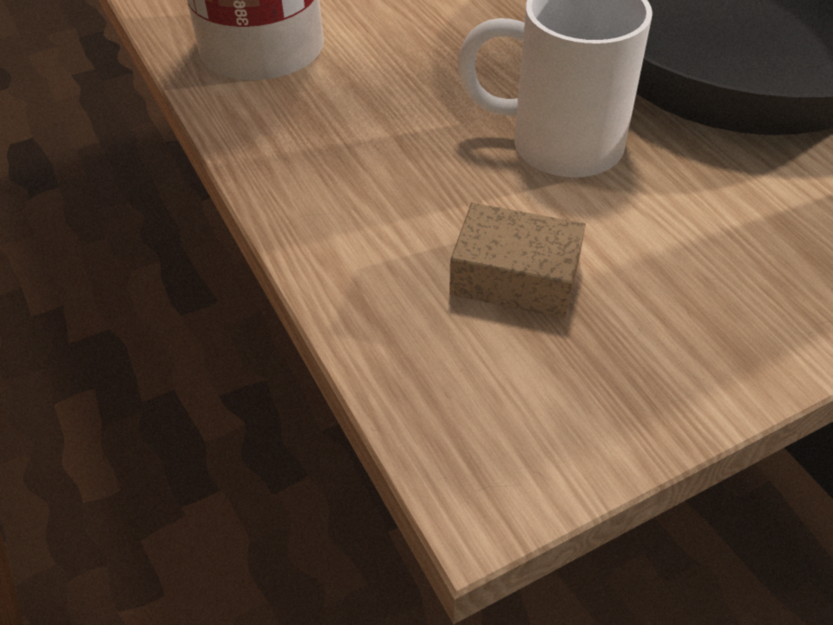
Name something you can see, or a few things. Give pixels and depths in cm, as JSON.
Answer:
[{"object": "box", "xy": [516, 259], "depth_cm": 44.8}]

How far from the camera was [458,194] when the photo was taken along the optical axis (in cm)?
52.3

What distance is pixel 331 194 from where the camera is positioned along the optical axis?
524mm

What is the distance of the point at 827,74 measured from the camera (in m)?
0.590

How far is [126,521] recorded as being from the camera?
1.214 m

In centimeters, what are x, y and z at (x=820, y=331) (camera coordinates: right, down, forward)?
(20.4, 0.9, 45.2)

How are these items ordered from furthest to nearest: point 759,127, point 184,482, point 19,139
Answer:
point 19,139 → point 184,482 → point 759,127

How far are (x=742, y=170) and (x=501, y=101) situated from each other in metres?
0.149

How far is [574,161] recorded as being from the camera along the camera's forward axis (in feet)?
1.714

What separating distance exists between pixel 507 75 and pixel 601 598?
76.8 cm

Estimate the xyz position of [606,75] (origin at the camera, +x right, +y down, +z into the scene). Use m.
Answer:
(0.102, -0.127, 0.479)

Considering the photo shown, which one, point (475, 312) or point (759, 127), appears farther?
point (759, 127)

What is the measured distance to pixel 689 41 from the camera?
0.618m

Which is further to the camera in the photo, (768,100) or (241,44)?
(241,44)

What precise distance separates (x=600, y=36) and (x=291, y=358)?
948 mm

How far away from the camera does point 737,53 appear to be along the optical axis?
607 mm

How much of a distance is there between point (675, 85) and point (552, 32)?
10.7 cm

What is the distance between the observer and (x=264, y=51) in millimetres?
585
